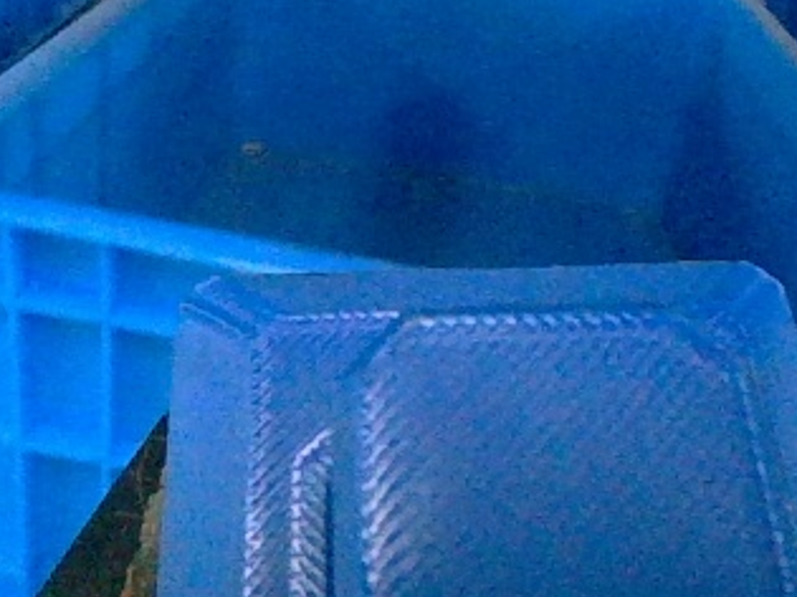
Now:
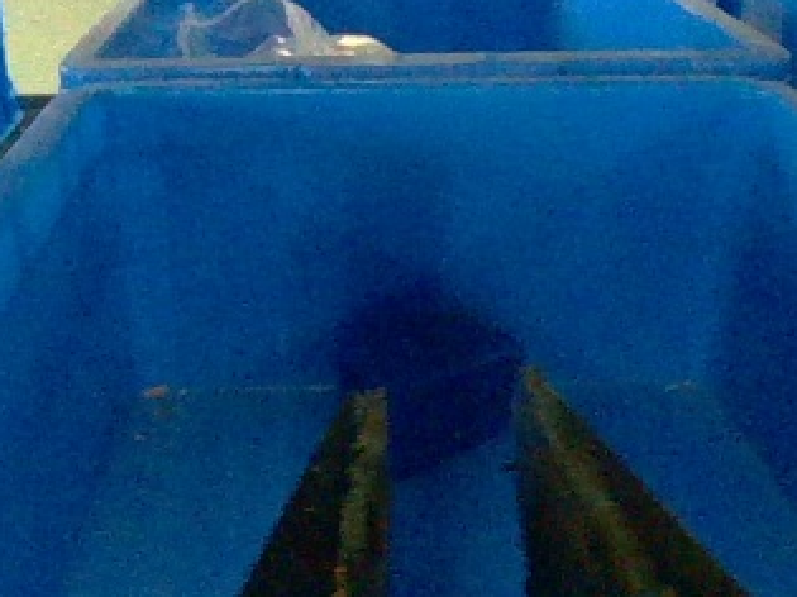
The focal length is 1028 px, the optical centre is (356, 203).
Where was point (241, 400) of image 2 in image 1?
[300, 165]
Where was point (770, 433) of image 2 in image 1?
[675, 231]
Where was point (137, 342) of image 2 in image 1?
[232, 110]
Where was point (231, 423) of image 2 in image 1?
[292, 177]
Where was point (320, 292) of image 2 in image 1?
[370, 93]
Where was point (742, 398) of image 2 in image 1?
[663, 210]
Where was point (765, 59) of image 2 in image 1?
out of view
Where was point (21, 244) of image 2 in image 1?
out of view
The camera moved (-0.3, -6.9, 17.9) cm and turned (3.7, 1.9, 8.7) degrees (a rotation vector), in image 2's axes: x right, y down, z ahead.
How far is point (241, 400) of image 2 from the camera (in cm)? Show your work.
Match in image 1: (300, 165)
Lens distortion: small
Corrected for the turn = (300, 165) rotated by (-3.7, -1.9, -8.7) degrees = (266, 243)
Parallax in y = 243 - 400 = -157 px
Pixels from centre = 243 - 203 = 40 px
Depth = (focal length * move down - pixels from centre * move ahead) / parallax = (1028 * (-6.9) - 40 * 17.9) / (-157) = (-7093.2 - 716) / (-157) = -7809.2 / (-157) = 49.7 cm
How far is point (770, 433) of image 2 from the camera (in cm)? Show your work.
Match in image 1: (675, 231)
Lens distortion: small
Corrected for the turn = (675, 231) rotated by (-3.7, -1.9, -8.7) degrees = (644, 251)
Parallax in y = 251 - 433 = -182 px
Pixels from centre = 251 - 203 = 48 px
Depth = (focal length * move down - pixels from centre * move ahead) / parallax = (1028 * (-6.9) - 48 * 17.9) / (-182) = (-7093.2 - 859.2) / (-182) = -7952.4 / (-182) = 43.7 cm
